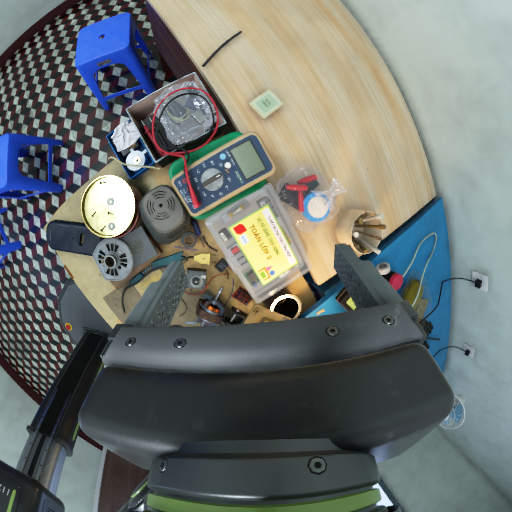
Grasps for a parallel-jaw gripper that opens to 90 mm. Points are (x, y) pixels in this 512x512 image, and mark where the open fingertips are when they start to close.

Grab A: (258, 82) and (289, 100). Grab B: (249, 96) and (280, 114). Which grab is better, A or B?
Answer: B

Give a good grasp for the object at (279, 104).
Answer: [[255, 92], [277, 115]]

